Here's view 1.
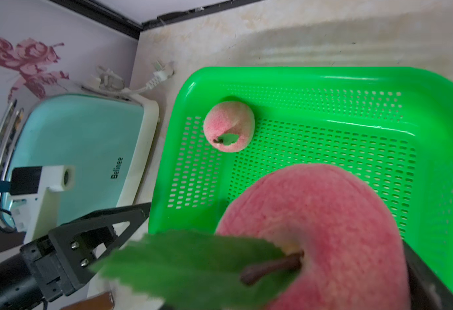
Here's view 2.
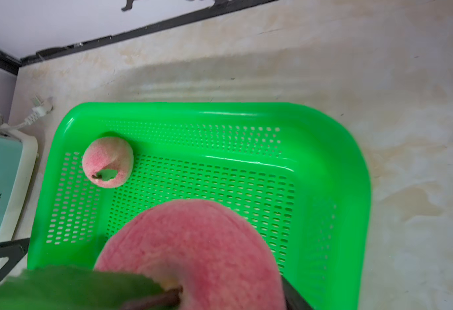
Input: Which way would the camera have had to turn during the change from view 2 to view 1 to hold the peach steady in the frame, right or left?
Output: right
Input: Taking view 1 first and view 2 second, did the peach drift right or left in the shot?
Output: left
